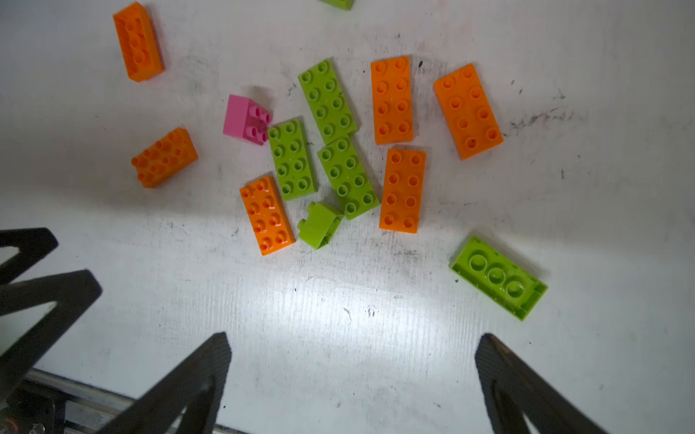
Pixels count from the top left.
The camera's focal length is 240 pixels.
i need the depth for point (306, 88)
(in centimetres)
Roughly 21.8 cm.
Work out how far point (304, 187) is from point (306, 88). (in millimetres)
Roughly 83 mm.
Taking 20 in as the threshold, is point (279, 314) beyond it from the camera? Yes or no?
No.
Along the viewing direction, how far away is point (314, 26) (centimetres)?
Roughly 22.9 cm.
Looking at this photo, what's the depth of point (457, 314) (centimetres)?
Roughly 20.9 cm.
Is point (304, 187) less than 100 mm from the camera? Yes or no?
No.
